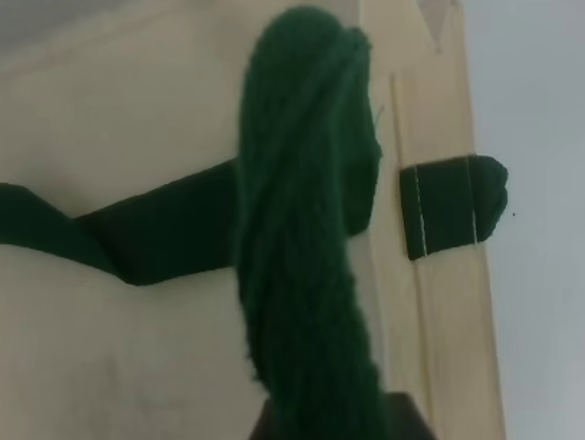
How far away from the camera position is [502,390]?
435mm

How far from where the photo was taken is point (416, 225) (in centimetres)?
43.6

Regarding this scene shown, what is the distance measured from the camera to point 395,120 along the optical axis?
17.26 inches

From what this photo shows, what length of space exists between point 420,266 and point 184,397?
132mm

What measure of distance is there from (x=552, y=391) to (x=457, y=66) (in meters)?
0.17

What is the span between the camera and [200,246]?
40.8 cm

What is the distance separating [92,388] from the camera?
0.43 m

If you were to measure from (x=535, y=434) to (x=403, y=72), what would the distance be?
0.19 meters

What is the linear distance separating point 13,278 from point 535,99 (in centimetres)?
28.2

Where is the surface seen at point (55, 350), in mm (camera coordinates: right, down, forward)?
(-117, 64, 432)

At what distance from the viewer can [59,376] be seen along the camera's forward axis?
1.413ft

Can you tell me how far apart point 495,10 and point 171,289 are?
0.22 meters

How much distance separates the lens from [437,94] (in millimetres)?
448

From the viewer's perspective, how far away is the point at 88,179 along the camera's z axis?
0.43m

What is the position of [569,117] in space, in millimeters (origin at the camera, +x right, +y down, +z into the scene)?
(144, -53, 455)

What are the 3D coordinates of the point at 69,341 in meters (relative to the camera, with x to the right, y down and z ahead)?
(-0.109, 0.060, 0.431)

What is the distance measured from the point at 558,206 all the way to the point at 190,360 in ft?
0.66

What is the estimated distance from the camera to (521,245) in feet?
1.46
